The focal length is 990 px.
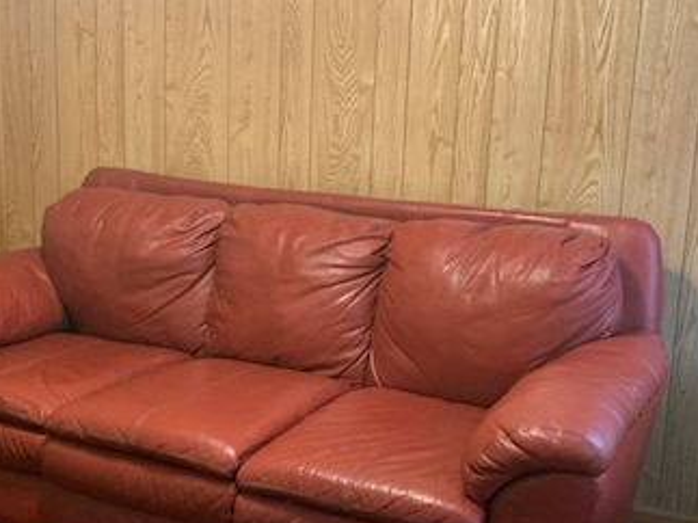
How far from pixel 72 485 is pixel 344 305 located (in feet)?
2.75

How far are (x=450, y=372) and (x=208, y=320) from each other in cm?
77

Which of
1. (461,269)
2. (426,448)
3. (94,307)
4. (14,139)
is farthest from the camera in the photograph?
(14,139)

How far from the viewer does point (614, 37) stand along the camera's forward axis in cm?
273

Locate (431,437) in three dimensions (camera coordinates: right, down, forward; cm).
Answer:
(18, 40, 220)

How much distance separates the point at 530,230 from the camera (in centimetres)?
257

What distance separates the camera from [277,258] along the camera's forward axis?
2.76 metres

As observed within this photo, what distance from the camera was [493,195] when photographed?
292 cm

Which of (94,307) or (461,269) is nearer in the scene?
(461,269)

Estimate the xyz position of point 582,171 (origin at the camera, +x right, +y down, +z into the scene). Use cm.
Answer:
(66, -25, 281)

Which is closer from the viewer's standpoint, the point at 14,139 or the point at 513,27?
the point at 513,27

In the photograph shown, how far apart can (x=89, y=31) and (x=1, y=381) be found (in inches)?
54.9

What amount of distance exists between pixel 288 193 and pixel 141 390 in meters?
0.84

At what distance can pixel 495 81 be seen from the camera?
2.87 m

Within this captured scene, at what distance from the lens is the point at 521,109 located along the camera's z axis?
112 inches

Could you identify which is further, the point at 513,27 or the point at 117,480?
the point at 513,27

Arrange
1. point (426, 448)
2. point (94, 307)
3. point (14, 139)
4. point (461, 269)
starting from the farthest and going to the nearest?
point (14, 139) > point (94, 307) > point (461, 269) > point (426, 448)

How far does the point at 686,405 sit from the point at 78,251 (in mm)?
1834

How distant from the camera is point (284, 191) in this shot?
3.05 metres

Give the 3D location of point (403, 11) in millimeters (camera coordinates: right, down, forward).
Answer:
(161, -735, 2958)

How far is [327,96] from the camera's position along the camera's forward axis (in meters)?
3.09

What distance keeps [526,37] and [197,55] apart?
3.53ft

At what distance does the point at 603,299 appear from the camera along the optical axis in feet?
7.97
